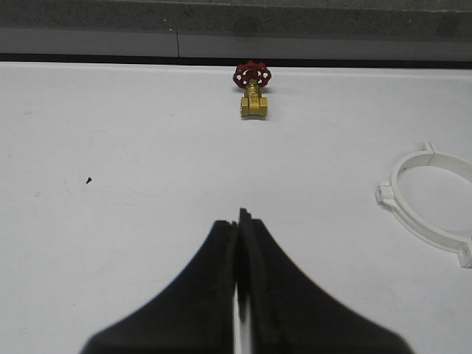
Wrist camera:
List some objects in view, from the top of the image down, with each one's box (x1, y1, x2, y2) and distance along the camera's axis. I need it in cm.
brass valve: [233, 60, 271, 117], 49.5 cm
white plastic ring: [376, 142, 472, 268], 38.4 cm

